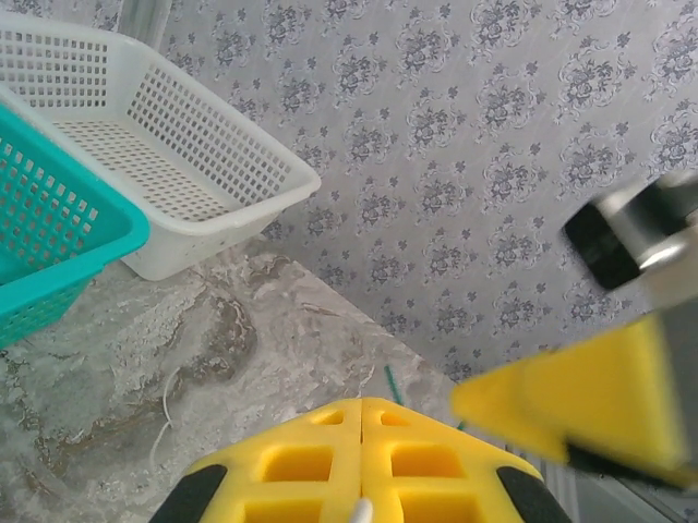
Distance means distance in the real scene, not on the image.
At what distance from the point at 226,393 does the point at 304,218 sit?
318 millimetres

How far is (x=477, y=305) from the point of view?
57.6cm

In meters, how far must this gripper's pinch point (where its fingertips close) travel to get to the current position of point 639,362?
0.07

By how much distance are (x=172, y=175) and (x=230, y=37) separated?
203 millimetres

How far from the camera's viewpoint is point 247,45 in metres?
0.57

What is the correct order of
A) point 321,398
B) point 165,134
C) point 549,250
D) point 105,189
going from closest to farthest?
point 105,189 → point 321,398 → point 549,250 → point 165,134

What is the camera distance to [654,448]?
9.9 centimetres

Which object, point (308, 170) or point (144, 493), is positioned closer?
point (144, 493)

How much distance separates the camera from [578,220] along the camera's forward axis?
211 millimetres

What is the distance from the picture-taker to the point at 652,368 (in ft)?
0.34

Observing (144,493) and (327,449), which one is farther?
(144,493)

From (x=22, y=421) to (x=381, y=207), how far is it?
0.43 meters

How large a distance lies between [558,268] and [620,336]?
1.487 feet

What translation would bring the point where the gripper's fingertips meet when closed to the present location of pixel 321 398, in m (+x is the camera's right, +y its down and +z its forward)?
(-0.033, 0.097, 0.321)

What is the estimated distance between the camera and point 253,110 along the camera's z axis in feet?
1.96

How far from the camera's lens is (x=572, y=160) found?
0.48 m

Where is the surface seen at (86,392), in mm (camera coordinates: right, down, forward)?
(-193, 94, 305)

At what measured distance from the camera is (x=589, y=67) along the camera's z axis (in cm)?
44.6

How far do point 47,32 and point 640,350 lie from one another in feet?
2.06

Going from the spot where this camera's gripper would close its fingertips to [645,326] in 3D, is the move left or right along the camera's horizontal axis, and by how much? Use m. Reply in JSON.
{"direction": "right", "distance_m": 0.073}

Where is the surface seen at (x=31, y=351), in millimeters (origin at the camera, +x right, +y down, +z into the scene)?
(-234, 65, 307)

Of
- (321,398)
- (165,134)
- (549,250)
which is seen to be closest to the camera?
(321,398)

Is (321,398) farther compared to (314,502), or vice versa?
(321,398)

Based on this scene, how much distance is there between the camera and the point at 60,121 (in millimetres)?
521

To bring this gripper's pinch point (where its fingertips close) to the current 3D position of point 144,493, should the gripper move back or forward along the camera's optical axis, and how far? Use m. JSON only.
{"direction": "forward", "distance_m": 0.184}

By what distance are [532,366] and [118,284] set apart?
0.38 m

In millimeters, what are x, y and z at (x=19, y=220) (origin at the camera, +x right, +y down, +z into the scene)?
(-265, -33, 335)
